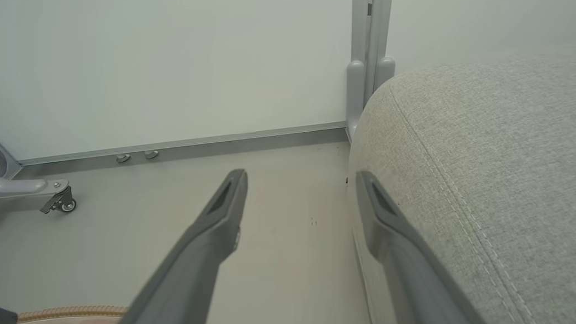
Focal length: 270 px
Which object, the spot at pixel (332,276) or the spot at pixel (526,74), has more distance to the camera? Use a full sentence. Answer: When the spot at pixel (332,276) and the spot at pixel (526,74) are compared by camera distance, the farther is the spot at pixel (332,276).
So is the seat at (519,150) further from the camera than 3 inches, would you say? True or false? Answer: true
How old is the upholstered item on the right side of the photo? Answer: The age of the upholstered item cannot be determined from the photo.
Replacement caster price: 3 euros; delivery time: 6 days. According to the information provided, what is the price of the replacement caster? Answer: 3 euros
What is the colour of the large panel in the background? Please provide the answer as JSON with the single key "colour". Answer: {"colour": "white"}
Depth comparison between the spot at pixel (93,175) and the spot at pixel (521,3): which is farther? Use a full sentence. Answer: Of the pair the spot at pixel (93,175) and the spot at pixel (521,3), the one farther out is the spot at pixel (93,175).
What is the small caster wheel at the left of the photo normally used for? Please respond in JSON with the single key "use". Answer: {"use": "allowing the item it is attached to to be rolled across the floor"}
